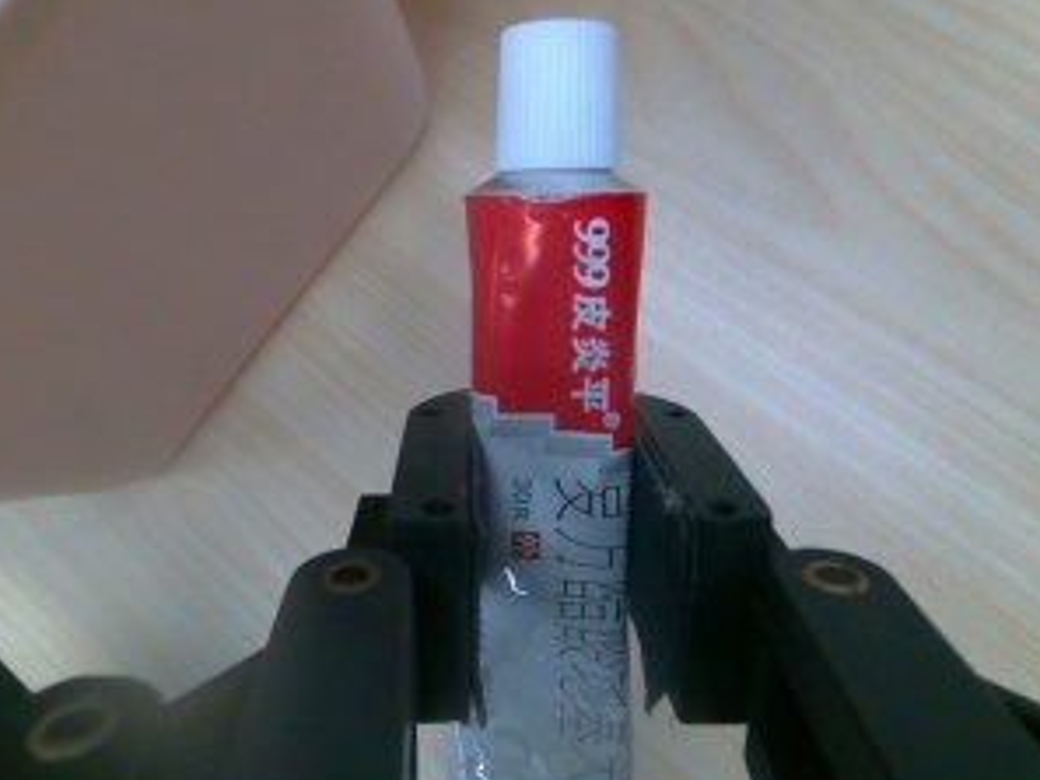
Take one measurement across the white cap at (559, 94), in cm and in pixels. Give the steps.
Physical size ≈ 1.3 cm
Endpoints: (498, 94), (614, 94)
Apparent size = 614 − 498 = 116 px
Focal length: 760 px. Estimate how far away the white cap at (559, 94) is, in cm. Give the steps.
Distance = focal length × physical size / apparent size = 760 × 1.3 / 116 = 8.5 cm
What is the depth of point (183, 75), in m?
0.119
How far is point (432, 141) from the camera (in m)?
0.209
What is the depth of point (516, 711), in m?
0.093
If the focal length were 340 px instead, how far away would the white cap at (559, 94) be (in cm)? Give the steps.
Distance = focal length × physical size / apparent size = 340 × 1.3 / 116 = 3.8 cm
